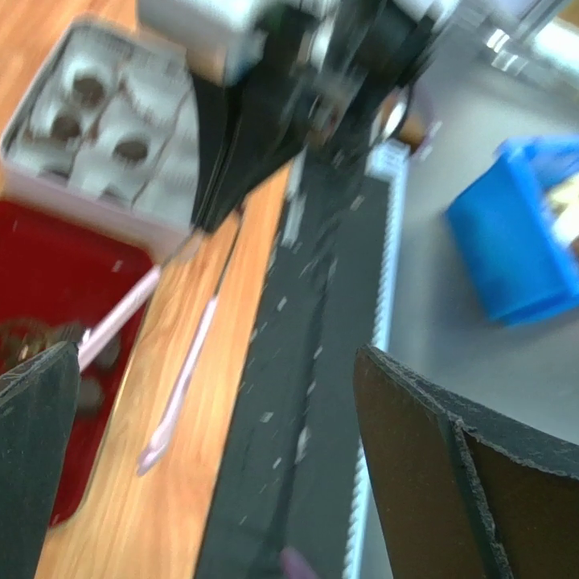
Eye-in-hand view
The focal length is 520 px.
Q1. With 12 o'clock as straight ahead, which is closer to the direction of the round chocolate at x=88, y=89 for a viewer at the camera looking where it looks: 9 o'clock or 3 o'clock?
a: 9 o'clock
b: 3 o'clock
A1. a: 9 o'clock

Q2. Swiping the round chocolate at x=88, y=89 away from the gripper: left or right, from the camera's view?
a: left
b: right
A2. a: left

